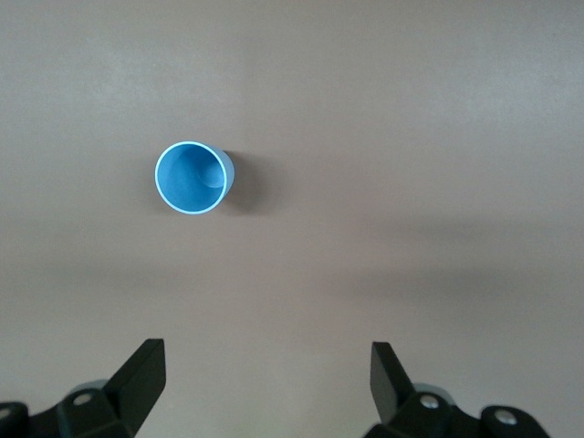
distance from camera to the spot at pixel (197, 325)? 53.4 centimeters
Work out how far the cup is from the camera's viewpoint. 47.3 centimeters
